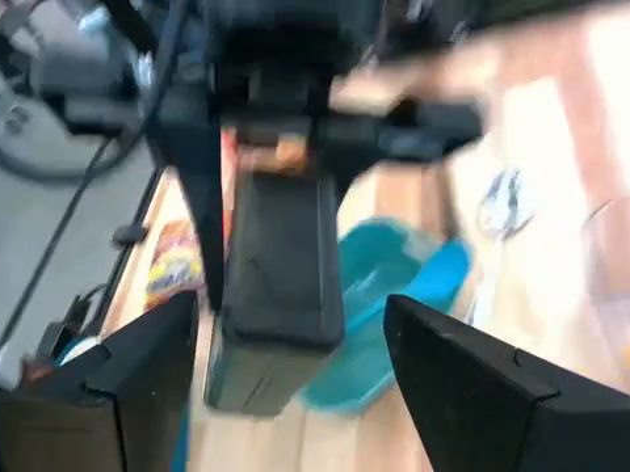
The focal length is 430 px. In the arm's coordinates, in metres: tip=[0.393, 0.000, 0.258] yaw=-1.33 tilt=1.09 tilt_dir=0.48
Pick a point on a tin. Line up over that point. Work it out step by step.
Tin: at (280, 262)
Spot straight below the gripper: (294, 309)
Gap right in the picture ≈ -0.001 m
Gap up in the picture ≈ 0.011 m
Picture right, in the arm's axes = (cos(yaw), sin(yaw)) = (cos(-1.33), sin(-1.33)) = (0.238, -0.971)
Picture up, in the arm's axes = (-sin(yaw), cos(yaw)) = (0.971, 0.238)
Move = gap right × picture right + gap up × picture up = -0.001 × (0.238, -0.971) + 0.011 × (0.971, 0.238) = (0.010, 0.004) m
Goal = tip + move = (0.393, 0.000) + (0.010, 0.004) = (0.403, 0.004) m
Distance to move = √(0.010² + 0.004²) = 0.011 m
Lined up before moving (within 0.02 m)? 0.011 < 0.02, so yes
